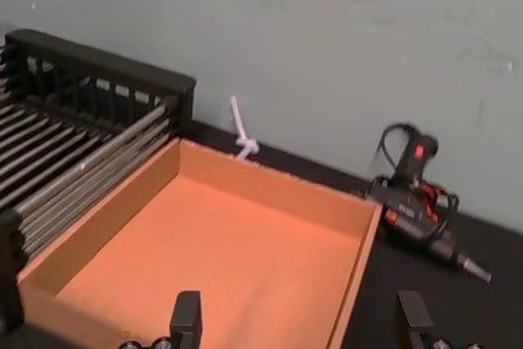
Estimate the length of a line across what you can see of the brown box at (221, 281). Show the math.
Physical size ≈ 20.1 cm
Opposite edges: (67, 231), (346, 323)
Apparent size = sqrt((346 - 67)^2 + (323 - 231)^2) = 294 px
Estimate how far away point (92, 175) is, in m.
0.36
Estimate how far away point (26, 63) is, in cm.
50.1
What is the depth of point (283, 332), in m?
0.34
